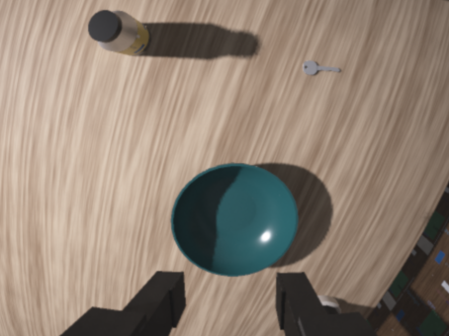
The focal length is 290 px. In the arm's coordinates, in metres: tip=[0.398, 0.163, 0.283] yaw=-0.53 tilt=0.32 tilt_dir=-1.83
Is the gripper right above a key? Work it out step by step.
Key: at (314, 67)
Spot straight below the gripper: (223, 171)
Error right in the picture ≈ 0.119 m
Error up in the picture ≈ 0.130 m
Picture right, in the arm's axes = (cos(yaw), sin(yaw)) = (cos(-0.53), sin(-0.53)) = (0.863, -0.506)
Picture up, in the arm's axes = (-sin(yaw), cos(yaw)) = (0.506, 0.863)
Move = error right × picture right + error up × picture up = 0.119 × (0.863, -0.506) + 0.130 × (0.506, 0.863) = (0.168, 0.052) m
Target = tip + move = (0.398, 0.163) + (0.168, 0.052) = (0.566, 0.215) m
Distance to move = √(0.168² + 0.052²) = 0.176 m
Lined up (within 0.02 m)? 0.176 ≥ 0.02, so no
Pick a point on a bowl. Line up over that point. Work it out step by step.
Bowl: at (234, 219)
Spot straight below the gripper: (223, 171)
Error right in the picture ≈ 0.013 m
Error up in the picture ≈ -0.076 m
Picture right, in the arm's axes = (cos(yaw), sin(yaw)) = (cos(-0.53), sin(-0.53)) = (0.863, -0.506)
Picture up, in the arm's axes = (-sin(yaw), cos(yaw)) = (0.506, 0.863)
Move = error right × picture right + error up × picture up = 0.013 × (0.863, -0.506) + (-0.076) × (0.506, 0.863) = (-0.027, -0.072) m
Target = tip + move = (0.398, 0.163) + (-0.027, -0.072) = (0.371, 0.091) m
Distance to move = √((-0.027)² + (-0.072)²) = 0.077 m
Lined up to begin with (within 0.02 m)? 0.077 ≥ 0.02, so no
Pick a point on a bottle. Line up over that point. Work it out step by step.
Bottle: at (119, 33)
Spot straight below the gripper: (223, 171)
Error right in the picture ≈ -0.093 m
Error up in the picture ≈ 0.165 m
Picture right, in the arm's axes = (cos(yaw), sin(yaw)) = (cos(-0.53), sin(-0.53)) = (0.863, -0.506)
Picture up, in the arm's axes = (-sin(yaw), cos(yaw)) = (0.506, 0.863)
Move = error right × picture right + error up × picture up = -0.093 × (0.863, -0.506) + 0.165 × (0.506, 0.863) = (0.003, 0.189) m
Target = tip + move = (0.398, 0.163) + (0.003, 0.189) = (0.401, 0.352) m
Distance to move = √(0.003² + 0.189²) = 0.189 m
Lined up to begin with (within 0.02 m)? 0.189 ≥ 0.02, so no
